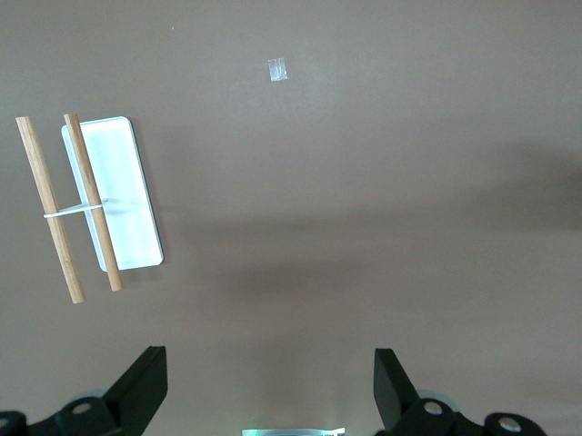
Less than 30 cm between the lens and the white tray at (123, 194)? True or false? False
The point at (372, 68) is how far from the camera? [cm] Approximately 51.4 cm
Give me the range from the camera to the point at (560, 227). [cm] Approximately 56.8 cm
Estimate the camera's range to the point at (337, 193). [cm] Approximately 55.8 cm
